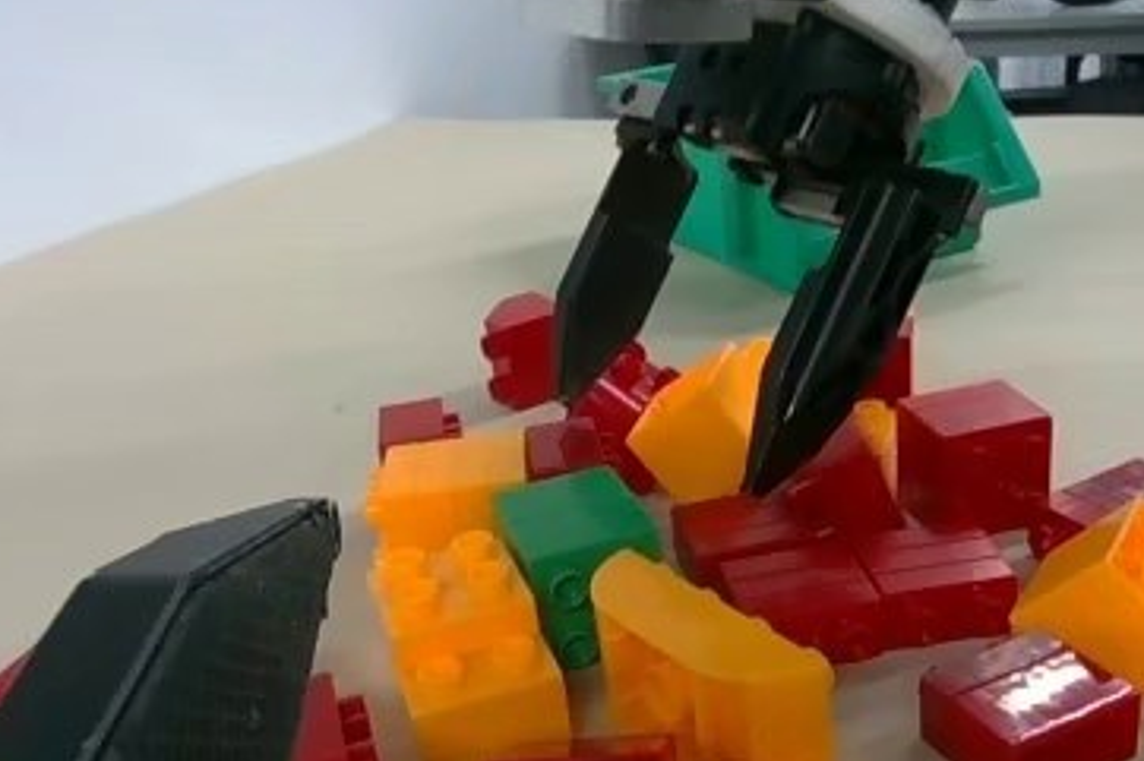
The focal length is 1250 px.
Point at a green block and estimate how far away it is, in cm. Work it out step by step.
Location: (567, 522)
Edge pixels: (533, 585), (657, 531)
Apparent size = sqrt((657 - 533)**2 + (585 - 531)**2) = 135 px
Physical size ~ 3.1 cm
Distance from the camera = focal length * physical size / apparent size = 1250 * 3.1 / 135 = 28.7 cm
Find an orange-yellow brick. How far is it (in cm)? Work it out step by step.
Location: (703, 674)
Edge pixels: (599, 625), (832, 759)
Apparent size = sqrt((832 - 599)**2 + (759 - 625)**2) = 269 px
Physical size ~ 5.4 cm
Distance from the camera = focal length * physical size / apparent size = 1250 * 5.4 / 269 = 25.1 cm
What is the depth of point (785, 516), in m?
0.312
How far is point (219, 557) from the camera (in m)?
0.081
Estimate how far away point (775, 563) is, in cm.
29.5
